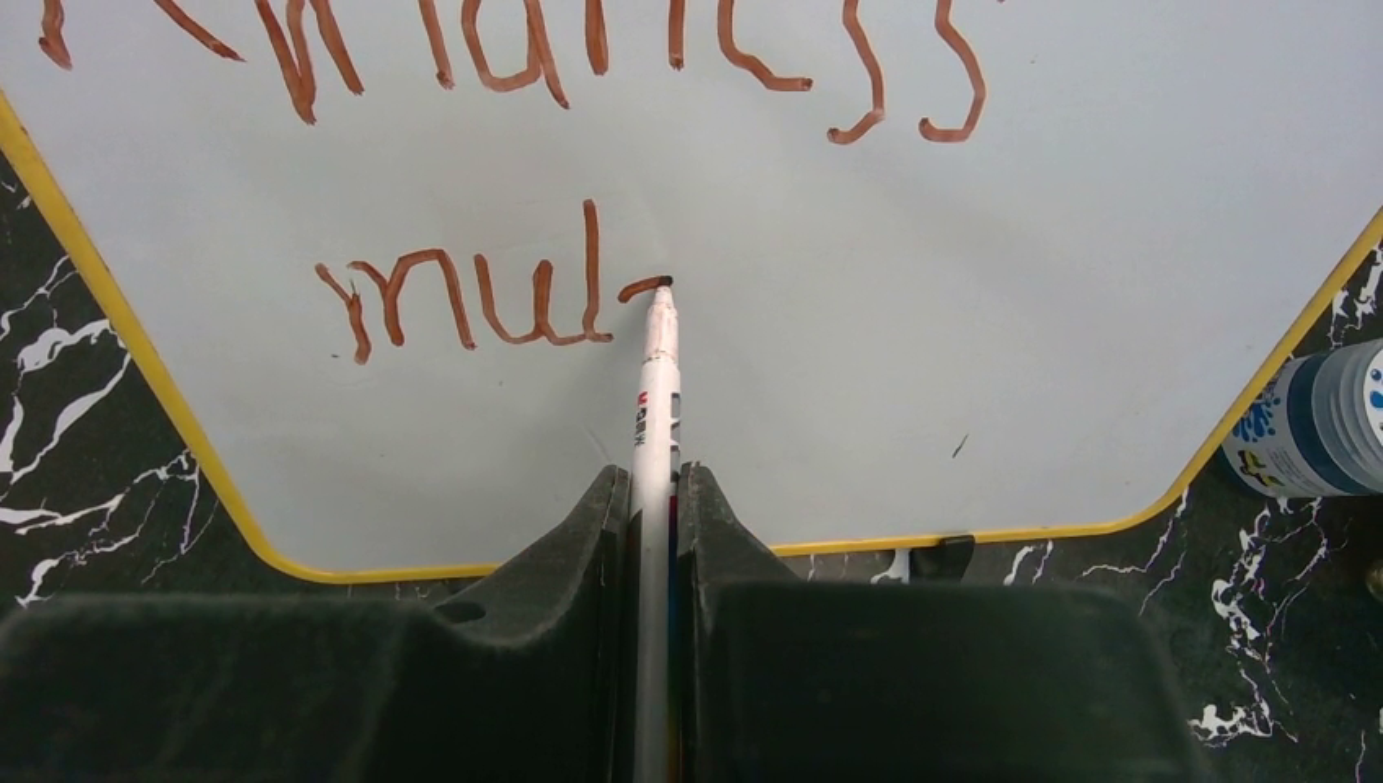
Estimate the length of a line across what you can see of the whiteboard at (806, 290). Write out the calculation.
Real span ~ 34.7 cm
Opposite edges: (95, 290), (1328, 290)
Span in the image = 1328 - 95 = 1233 px
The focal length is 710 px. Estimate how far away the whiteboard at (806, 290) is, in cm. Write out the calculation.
Distance from the camera = focal length * real span / span in the image = 710 * 34.7 / 1233 = 20.0 cm
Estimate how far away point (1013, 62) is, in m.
0.161
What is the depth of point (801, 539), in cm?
27.3
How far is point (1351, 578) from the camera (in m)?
0.341
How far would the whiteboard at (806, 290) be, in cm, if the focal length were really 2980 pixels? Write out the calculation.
Distance from the camera = focal length * real span / span in the image = 2980 * 34.7 / 1233 = 83.9 cm
